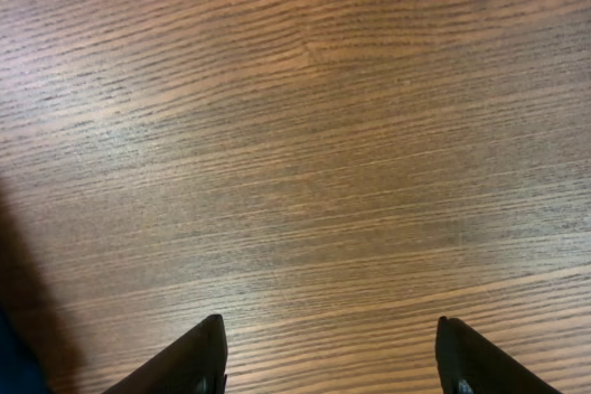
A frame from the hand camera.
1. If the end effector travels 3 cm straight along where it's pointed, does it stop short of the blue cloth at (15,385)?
yes
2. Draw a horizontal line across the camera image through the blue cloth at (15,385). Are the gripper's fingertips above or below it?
above
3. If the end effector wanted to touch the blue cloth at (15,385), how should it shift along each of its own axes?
17.0 cm left / 9.5 cm down / 5.8 cm forward
